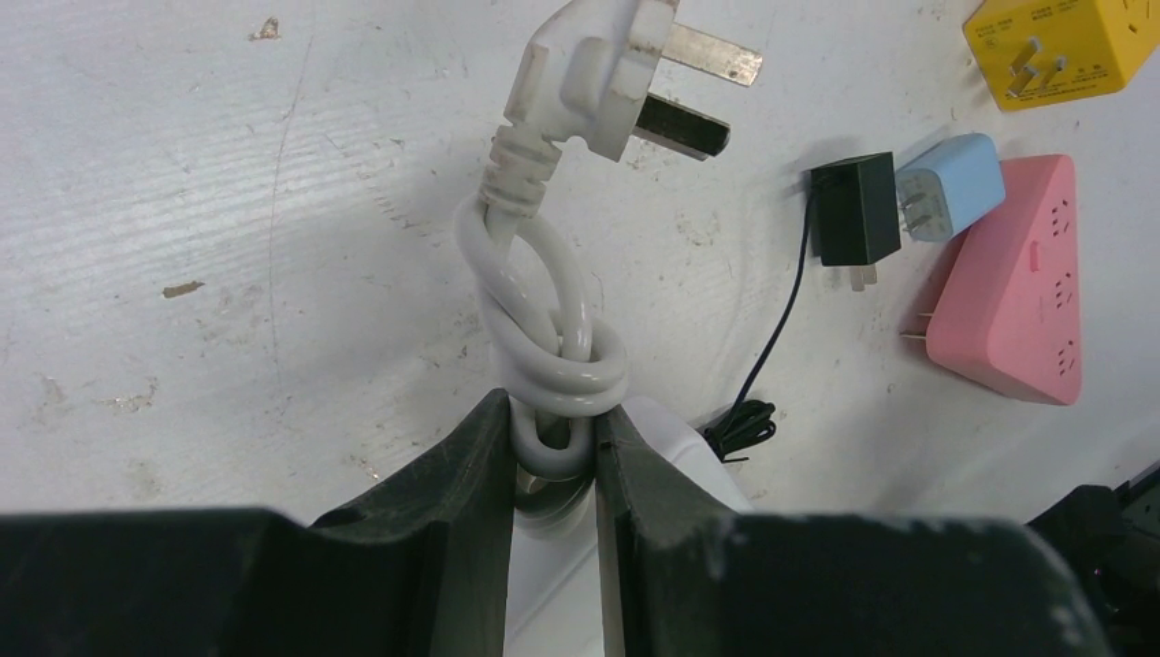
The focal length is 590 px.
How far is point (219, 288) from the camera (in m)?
0.206
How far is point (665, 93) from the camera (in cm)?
25.8
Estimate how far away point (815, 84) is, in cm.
28.7
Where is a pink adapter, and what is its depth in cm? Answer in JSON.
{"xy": [1004, 320], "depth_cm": 29.6}
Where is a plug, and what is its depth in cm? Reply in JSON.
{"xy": [952, 190], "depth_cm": 29.6}
